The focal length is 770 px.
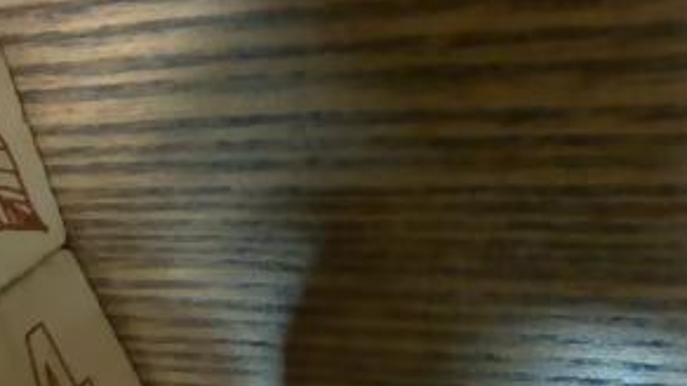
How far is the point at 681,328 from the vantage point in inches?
3.61

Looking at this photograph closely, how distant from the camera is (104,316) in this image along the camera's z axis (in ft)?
0.348

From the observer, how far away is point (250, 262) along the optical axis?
0.100 m

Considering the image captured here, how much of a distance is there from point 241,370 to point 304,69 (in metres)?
0.043

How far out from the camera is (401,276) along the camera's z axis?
0.097 meters

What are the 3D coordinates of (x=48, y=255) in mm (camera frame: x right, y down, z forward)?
(-40, 8, 98)

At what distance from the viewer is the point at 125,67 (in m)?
0.095

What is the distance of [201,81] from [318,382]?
0.142 feet

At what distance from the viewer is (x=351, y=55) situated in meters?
0.090

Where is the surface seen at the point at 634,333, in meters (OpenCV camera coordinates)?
(0.033, 0.017, 0.093)

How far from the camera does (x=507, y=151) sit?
3.52 inches

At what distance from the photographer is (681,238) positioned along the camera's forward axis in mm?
89

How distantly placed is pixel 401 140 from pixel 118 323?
0.049 meters

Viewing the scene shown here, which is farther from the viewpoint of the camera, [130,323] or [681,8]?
[130,323]

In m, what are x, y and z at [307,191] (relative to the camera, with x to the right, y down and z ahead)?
(-0.005, 0.000, 0.096)

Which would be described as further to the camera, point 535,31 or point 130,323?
point 130,323

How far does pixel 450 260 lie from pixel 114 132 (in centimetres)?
4.6

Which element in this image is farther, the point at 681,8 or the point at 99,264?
the point at 99,264

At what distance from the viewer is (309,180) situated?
95 millimetres

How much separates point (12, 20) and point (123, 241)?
3.2cm

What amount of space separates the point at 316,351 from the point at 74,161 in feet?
0.137
